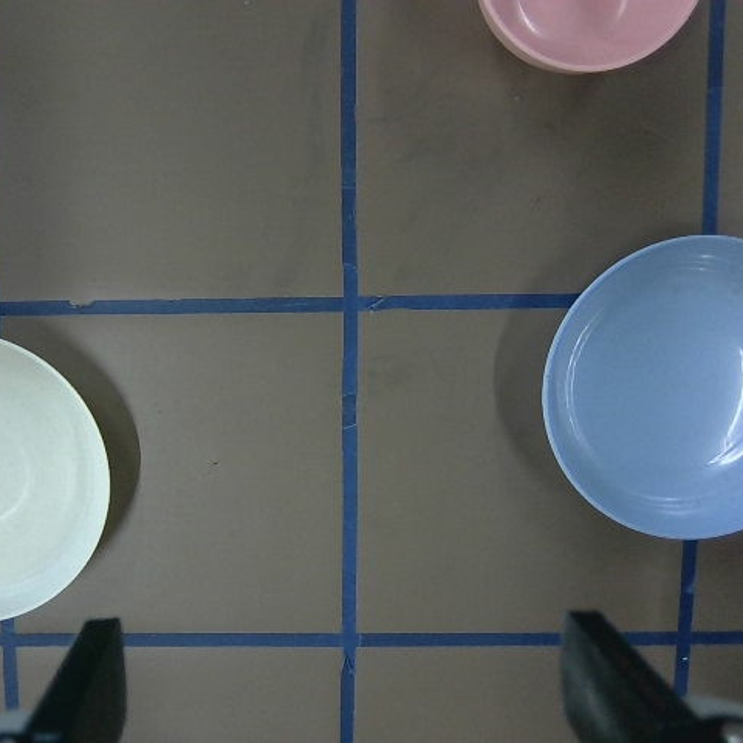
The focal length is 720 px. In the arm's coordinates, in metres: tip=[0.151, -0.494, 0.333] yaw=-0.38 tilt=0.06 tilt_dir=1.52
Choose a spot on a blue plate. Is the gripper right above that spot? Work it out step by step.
Blue plate: at (661, 362)
Going straight down, the gripper lands at: (314, 429)
Gap right in the picture ≈ 0.234 m
Gap up in the picture ≈ 0.042 m
Picture right, in the arm's axes = (cos(yaw), sin(yaw)) = (cos(-0.38), sin(-0.38)) = (0.929, -0.371)
Picture up, in the arm's axes = (-sin(yaw), cos(yaw)) = (0.371, 0.929)
Move = gap right × picture right + gap up × picture up = 0.234 × (0.929, -0.371) + 0.042 × (0.371, 0.929) = (0.233, -0.048) m
New position = tip + move = (0.151, -0.494) + (0.233, -0.048) = (0.384, -0.542) m
Length of the move = √(0.233² + (-0.048)²) = 0.238 m
Lined up (within 0.02 m)? 0.238 ≥ 0.02, so no
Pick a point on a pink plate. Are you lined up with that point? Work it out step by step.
Pink plate: at (554, 34)
Going straight down, the gripper lands at: (314, 429)
Gap right in the picture ≈ 0.158 m
Gap up in the picture ≈ 0.252 m
Picture right, in the arm's axes = (cos(yaw), sin(yaw)) = (cos(-0.38), sin(-0.38)) = (0.929, -0.371)
Picture up, in the arm's axes = (-sin(yaw), cos(yaw)) = (0.371, 0.929)
Move = gap right × picture right + gap up × picture up = 0.158 × (0.929, -0.371) + 0.252 × (0.371, 0.929) = (0.240, 0.175) m
New position = tip + move = (0.151, -0.494) + (0.240, 0.175) = (0.391, -0.319) m
Length of the move = √(0.240² + 0.175²) = 0.297 m
Lined up (within 0.02 m)? 0.297 ≥ 0.02, so no
